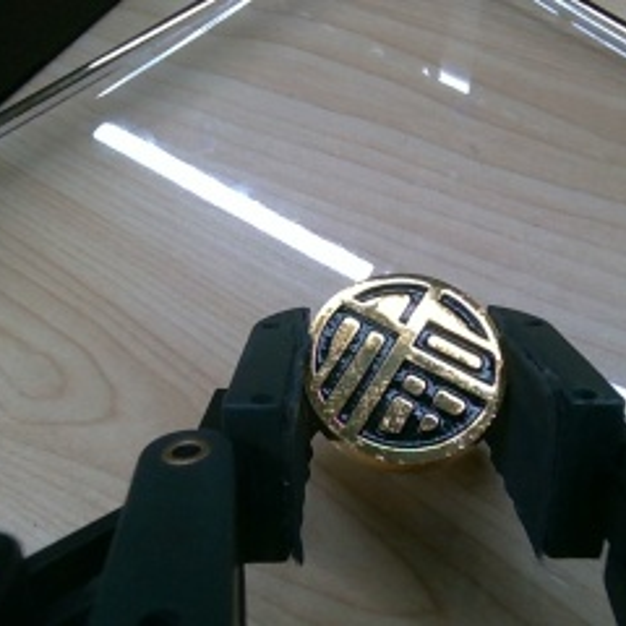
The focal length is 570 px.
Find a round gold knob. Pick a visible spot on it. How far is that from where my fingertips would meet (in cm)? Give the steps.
Where the fingertips would meet: pixel (393, 345), depth ~ 11.2 cm
Round gold knob: pixel (405, 369), depth ~ 8.6 cm
Ahead = object depth - fingertip depth = 8.6 - 11.2 = -2.6 cm
Right of the fingertips ~ 0.0 cm
Down from the fingertips ~ 0.2 cm
Distance = sqrt(ahead**2 + right**2 + down**2) = sqrt((-2.6)**2 + 0.0**2 + 0.2**2) = 2.6 cm
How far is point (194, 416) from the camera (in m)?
0.121
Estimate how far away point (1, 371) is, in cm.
12.8
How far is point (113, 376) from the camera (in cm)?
12.6
